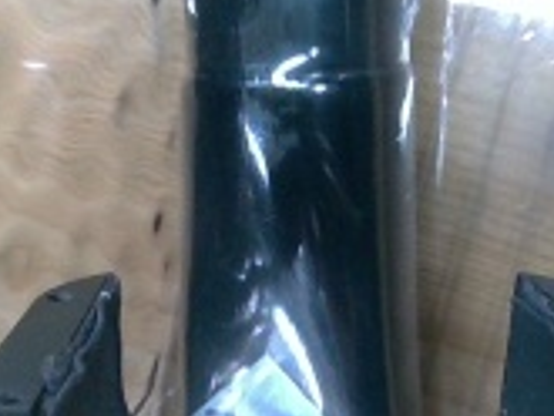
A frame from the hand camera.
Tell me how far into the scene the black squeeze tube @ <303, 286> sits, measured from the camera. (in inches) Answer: That's 5.0 inches.
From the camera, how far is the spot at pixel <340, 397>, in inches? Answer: Approximately 5.0 inches.
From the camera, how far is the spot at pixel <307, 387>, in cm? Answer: Roughly 12.9 centimetres.
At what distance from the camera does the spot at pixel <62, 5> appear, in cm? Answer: 17.6 centimetres.
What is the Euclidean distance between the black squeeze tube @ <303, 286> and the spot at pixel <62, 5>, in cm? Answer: It comes to 9.6 centimetres.
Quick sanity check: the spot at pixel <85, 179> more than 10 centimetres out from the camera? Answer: yes
